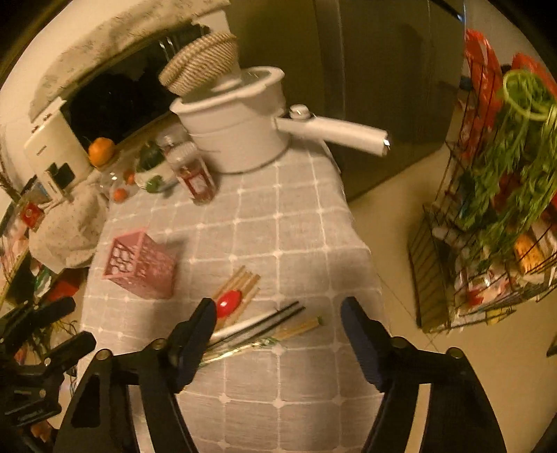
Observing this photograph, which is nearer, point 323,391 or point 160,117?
point 323,391

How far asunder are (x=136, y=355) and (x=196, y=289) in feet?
0.841

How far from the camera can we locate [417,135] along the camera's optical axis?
2.063ft

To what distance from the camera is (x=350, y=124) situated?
29.5cm

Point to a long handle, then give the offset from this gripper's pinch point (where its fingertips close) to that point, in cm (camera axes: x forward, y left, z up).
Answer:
[342,133], offset (16.9, -9.8, 21.4)

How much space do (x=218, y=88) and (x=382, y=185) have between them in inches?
27.24

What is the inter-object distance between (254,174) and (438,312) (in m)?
0.491

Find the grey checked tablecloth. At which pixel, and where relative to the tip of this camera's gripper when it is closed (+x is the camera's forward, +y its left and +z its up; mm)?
(296, 227), offset (206, -24, 65)

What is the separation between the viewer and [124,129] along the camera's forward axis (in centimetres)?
41.7

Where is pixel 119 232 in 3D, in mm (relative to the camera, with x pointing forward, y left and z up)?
(408, 383, 31)

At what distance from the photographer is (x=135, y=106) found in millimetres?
390

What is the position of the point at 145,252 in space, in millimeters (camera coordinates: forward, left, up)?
(256, 188, -10)

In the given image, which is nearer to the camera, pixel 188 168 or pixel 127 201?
pixel 188 168

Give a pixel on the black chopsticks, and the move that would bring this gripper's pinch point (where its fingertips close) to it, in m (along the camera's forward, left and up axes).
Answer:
(283,319), offset (0.133, -0.004, -0.058)

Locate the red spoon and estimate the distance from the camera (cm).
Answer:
(228,303), 27.5 cm

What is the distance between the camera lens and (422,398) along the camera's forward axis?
0.360m

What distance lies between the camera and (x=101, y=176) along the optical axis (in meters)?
0.397

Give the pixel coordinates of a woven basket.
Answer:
(202,63)

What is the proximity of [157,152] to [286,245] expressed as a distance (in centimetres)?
36.8

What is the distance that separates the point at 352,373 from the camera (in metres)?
0.210

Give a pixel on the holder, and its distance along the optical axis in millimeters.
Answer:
(139,265), 239 millimeters

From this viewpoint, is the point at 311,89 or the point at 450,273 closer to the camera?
the point at 450,273

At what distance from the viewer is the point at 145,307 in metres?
0.302
